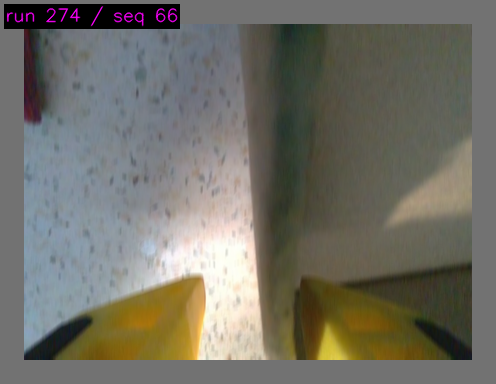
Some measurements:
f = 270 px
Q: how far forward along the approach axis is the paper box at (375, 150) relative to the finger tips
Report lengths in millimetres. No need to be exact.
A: 42 millimetres
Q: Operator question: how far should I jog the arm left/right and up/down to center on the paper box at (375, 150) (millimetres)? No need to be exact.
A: 51 millimetres to the right; 37 millimetres up
